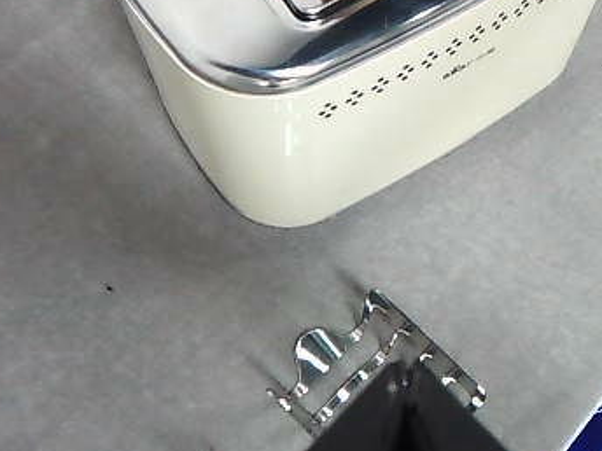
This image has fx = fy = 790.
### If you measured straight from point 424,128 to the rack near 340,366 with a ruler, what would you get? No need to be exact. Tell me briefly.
Roughly 14 centimeters in a straight line.

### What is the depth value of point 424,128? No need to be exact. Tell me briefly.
Its depth is about 42 centimeters.

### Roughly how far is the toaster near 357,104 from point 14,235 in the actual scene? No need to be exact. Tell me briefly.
Roughly 24 centimeters.

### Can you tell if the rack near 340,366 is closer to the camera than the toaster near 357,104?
Nope.

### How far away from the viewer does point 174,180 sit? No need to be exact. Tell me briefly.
Estimated at 50 centimeters.

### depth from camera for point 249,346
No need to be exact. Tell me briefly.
It's about 46 centimeters away.

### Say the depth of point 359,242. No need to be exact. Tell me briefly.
It's about 48 centimeters away.

